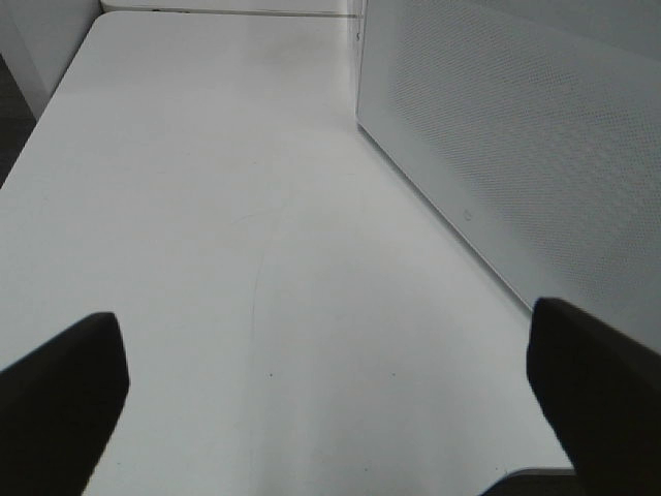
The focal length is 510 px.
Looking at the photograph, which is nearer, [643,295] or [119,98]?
[643,295]

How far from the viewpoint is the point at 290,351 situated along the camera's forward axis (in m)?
0.379

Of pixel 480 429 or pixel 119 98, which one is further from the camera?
pixel 119 98

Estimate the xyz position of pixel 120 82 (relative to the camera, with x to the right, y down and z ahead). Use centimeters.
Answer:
(-23.9, -16.5, 59.1)

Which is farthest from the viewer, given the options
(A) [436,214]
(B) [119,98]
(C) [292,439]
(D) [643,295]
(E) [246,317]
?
(B) [119,98]

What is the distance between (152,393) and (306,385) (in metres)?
0.107

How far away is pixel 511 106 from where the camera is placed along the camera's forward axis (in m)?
0.343

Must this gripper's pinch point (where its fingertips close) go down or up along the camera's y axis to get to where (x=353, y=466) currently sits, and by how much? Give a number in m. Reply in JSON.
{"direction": "down", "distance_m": 0.123}

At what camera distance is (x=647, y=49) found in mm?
251

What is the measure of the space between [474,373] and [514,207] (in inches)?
4.90

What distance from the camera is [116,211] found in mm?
465

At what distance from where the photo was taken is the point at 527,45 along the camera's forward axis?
31.5 centimetres

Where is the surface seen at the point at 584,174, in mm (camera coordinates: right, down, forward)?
(154, -31, 311)

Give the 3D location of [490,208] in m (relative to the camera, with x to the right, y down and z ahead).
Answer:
(0.127, -0.014, 0.403)

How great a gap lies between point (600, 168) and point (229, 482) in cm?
29.4

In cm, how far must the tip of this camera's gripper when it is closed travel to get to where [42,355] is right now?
5.9

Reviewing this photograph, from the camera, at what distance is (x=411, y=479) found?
325 millimetres

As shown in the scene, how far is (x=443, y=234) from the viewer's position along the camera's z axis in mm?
454

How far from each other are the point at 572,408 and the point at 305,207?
0.378 meters

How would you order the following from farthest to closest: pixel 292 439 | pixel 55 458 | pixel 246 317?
pixel 246 317
pixel 292 439
pixel 55 458

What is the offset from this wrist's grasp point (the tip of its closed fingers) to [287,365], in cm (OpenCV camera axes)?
(-3.0, 7.0, 25.2)

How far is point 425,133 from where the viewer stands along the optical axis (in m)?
0.443

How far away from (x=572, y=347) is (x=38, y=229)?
461mm

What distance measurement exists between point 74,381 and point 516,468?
31.4 centimetres

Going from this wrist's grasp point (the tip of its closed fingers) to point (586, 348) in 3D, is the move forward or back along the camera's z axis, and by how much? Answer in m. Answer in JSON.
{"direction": "back", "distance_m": 0.022}

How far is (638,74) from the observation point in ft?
0.853

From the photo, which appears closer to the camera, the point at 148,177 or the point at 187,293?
the point at 187,293
